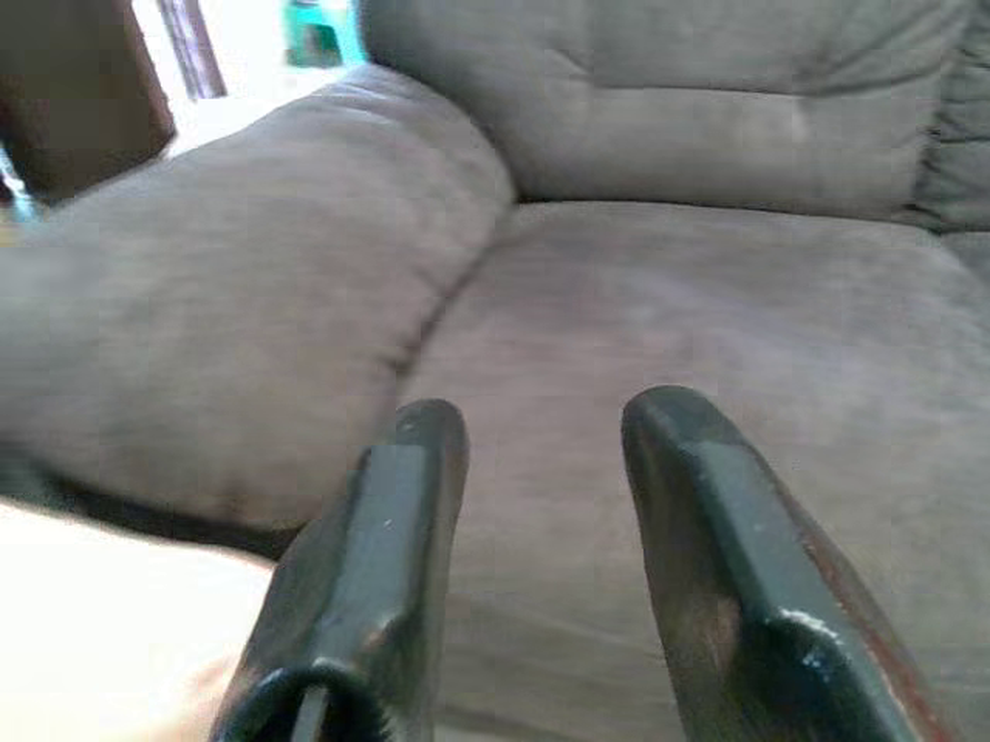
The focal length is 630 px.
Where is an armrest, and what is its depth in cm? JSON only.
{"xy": [218, 317], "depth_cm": 36.4}
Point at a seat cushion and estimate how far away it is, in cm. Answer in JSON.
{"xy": [832, 333], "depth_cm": 47.0}
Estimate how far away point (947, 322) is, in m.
0.490
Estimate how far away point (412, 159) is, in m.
0.587
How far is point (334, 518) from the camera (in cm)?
6.6
